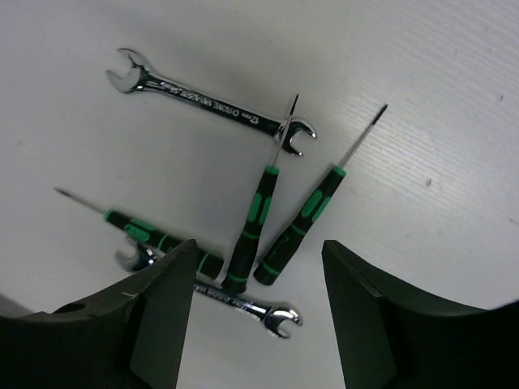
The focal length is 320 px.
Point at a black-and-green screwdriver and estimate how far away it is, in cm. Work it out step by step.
Position in the image: (278, 255)
Endpoints: (260, 281), (385, 105)
Size in pixels = sqrt((385 - 260)^2 + (281 - 105)^2) = 216 px
Actual size ≈ 14.7 cm
Distance from the camera = focal length * actual size / size in pixels = 320 * 14.7 / 216 = 21.8 cm
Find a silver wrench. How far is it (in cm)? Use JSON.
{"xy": [143, 79], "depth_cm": 21.7}
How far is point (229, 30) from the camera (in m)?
0.203
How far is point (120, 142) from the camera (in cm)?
23.3
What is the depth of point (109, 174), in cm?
24.1
